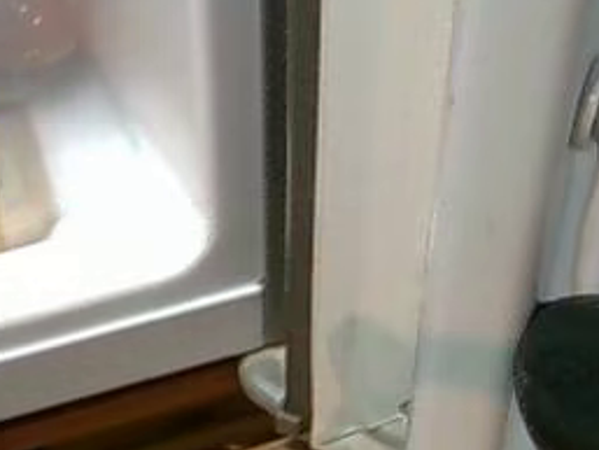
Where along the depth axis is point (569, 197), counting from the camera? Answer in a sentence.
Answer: Along the camera's viewing axis, point (569, 197) is 10.9 centimetres out.
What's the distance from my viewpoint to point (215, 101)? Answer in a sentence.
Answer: Along the camera's viewing axis, point (215, 101) is 22.4 centimetres out.
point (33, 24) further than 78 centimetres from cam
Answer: nope
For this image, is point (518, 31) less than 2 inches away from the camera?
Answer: nope
